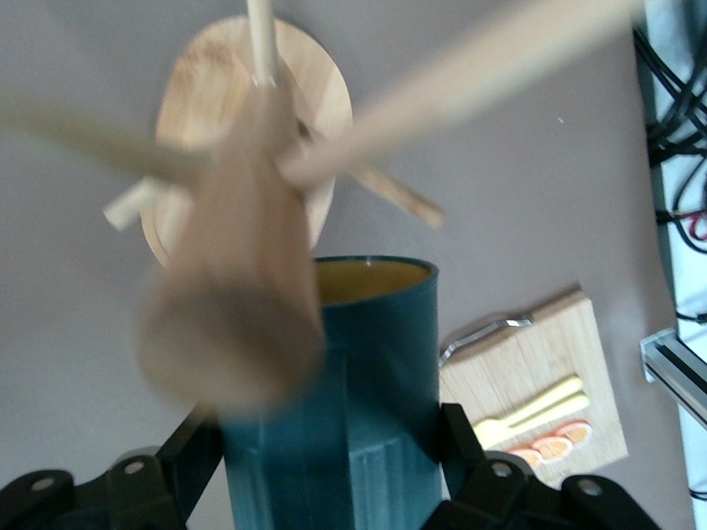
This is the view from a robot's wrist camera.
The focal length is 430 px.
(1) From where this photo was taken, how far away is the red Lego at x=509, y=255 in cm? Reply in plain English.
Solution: I'd need a view that shows the red Lego, and this one doesn't.
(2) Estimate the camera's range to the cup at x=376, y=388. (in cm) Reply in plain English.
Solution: I'd say 11.5cm.
